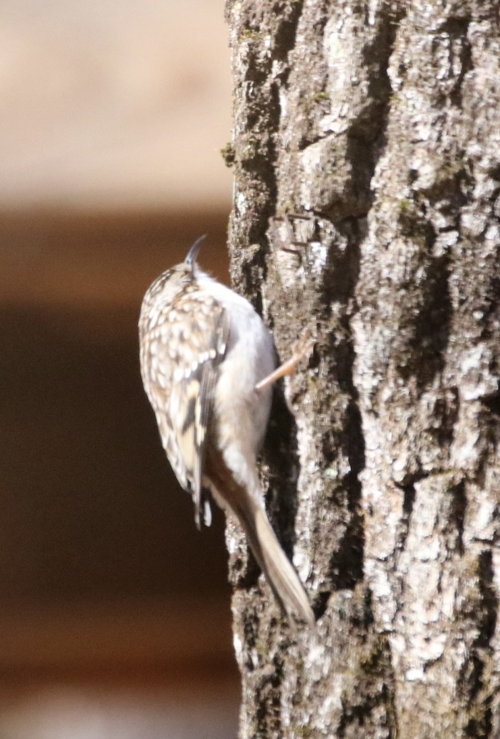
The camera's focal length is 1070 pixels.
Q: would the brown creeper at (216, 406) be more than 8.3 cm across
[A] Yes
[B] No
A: B
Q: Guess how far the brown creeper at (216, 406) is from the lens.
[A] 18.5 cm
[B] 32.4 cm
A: B
